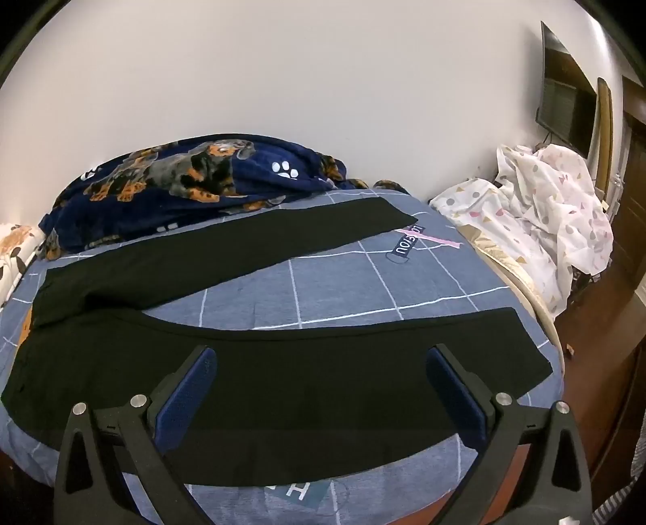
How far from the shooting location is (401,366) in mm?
241

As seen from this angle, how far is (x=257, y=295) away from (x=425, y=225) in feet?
1.213

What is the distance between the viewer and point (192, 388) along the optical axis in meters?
0.083

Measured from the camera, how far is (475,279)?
1.161 ft

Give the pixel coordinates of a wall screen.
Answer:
[561, 101]

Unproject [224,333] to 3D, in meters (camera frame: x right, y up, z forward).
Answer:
(-0.110, -0.069, 0.266)

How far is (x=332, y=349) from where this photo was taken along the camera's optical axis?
25.8 cm

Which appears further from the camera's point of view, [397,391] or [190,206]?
[190,206]

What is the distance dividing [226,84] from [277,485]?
727 mm

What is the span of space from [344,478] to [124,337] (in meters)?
0.286

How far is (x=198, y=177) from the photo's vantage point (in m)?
0.426

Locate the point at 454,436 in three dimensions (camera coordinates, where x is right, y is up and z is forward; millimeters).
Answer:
(130, -156, 175)

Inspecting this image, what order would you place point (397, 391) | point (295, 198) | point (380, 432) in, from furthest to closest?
point (295, 198)
point (397, 391)
point (380, 432)

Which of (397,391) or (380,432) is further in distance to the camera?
(397,391)

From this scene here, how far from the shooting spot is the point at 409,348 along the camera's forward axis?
0.849 ft

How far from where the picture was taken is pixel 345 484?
14.9 centimetres

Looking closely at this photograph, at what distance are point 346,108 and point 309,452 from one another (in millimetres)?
715

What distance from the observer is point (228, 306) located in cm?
30.0
